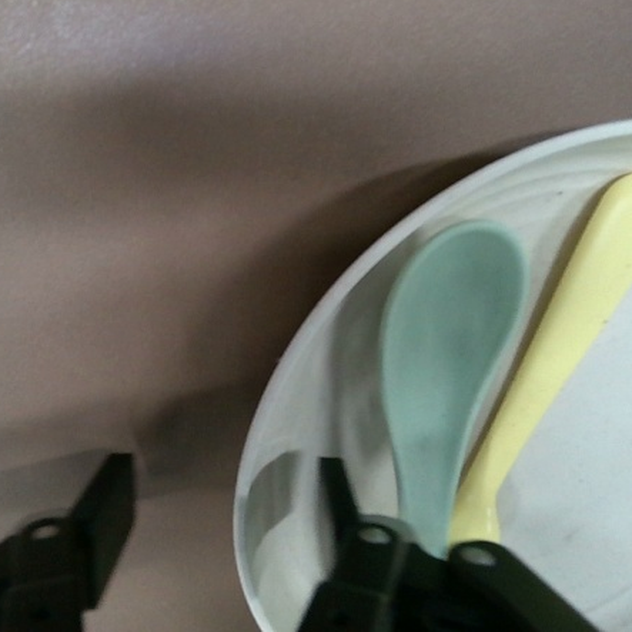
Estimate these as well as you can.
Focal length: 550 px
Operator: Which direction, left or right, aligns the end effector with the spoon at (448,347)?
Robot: right
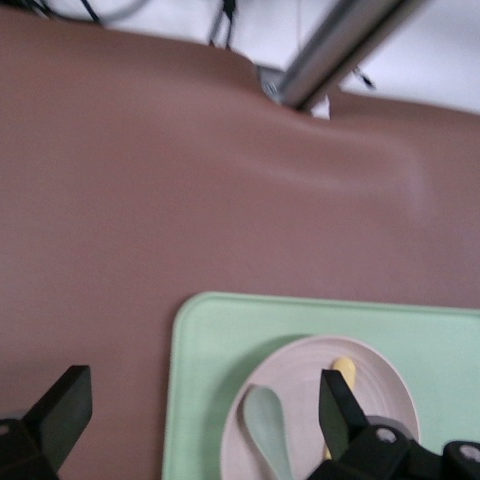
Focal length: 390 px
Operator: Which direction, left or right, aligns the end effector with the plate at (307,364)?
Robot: right
